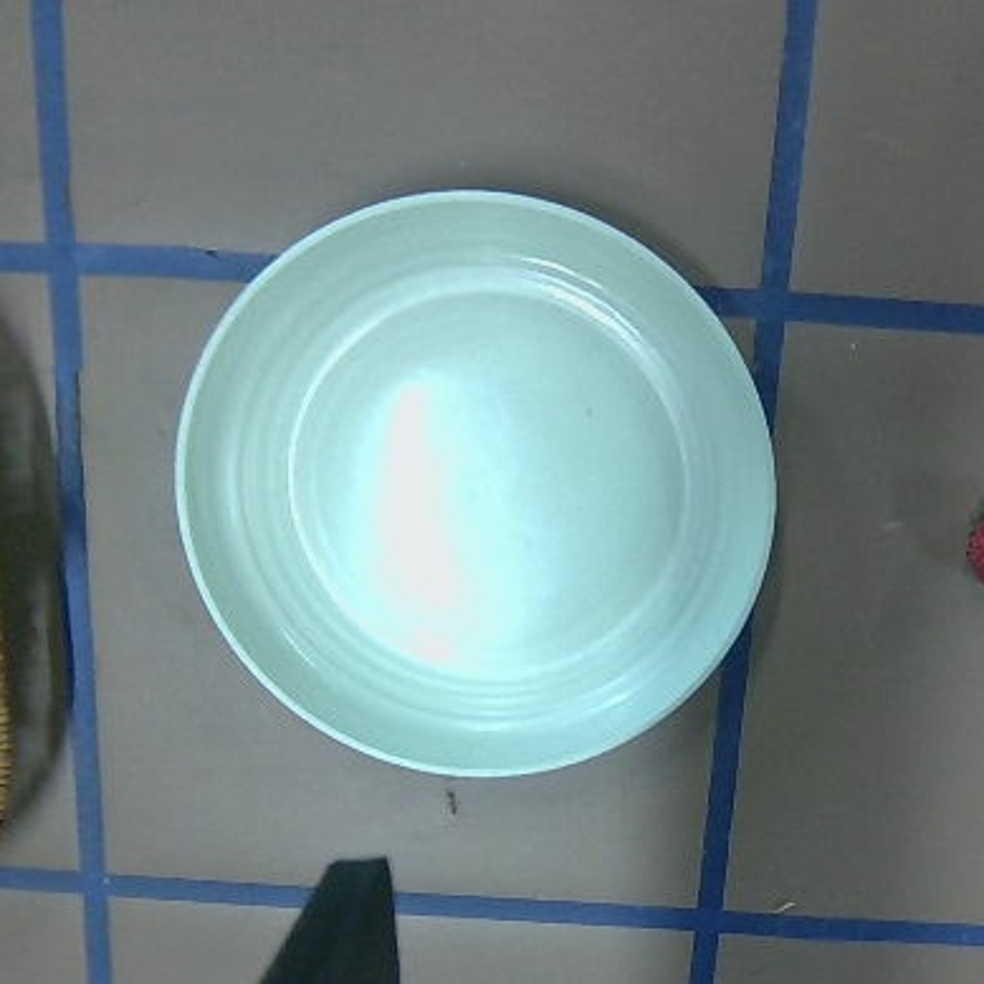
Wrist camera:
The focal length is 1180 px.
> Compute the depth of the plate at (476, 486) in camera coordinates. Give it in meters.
~0.414 metres
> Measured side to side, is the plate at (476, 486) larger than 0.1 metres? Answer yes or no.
yes
